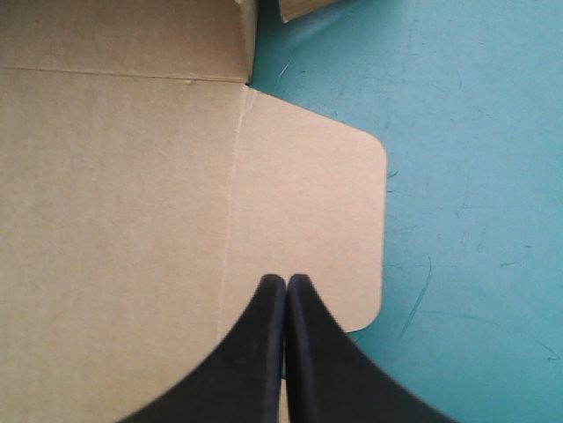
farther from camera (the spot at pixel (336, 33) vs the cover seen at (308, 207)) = The spot at pixel (336, 33).
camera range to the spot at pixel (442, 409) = 25.1 centimeters.
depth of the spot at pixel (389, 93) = 28.5 centimeters.
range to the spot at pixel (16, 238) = 25.4 centimeters.
